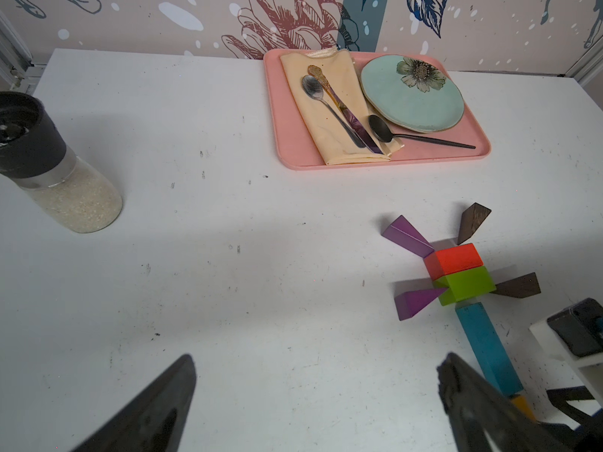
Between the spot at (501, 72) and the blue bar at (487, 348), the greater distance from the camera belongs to the spot at (501, 72).
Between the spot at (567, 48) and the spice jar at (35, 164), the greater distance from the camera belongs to the spot at (567, 48).
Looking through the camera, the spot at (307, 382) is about 26.4 centimetres away.
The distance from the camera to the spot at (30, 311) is 27.0 centimetres.
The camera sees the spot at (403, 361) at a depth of 28.0 centimetres.
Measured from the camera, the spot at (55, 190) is 25.5 centimetres away.
